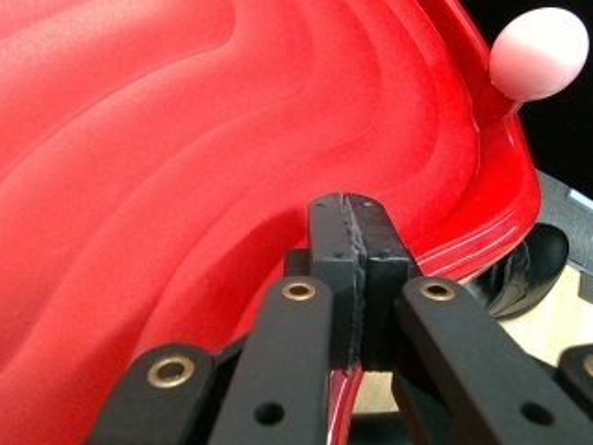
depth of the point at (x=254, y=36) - 128 mm
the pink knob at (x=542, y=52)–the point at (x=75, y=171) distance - 152 mm
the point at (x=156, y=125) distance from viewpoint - 107 mm
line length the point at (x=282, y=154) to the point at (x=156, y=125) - 38 mm
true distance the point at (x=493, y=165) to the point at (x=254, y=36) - 100 mm
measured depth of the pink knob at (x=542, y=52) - 139 mm
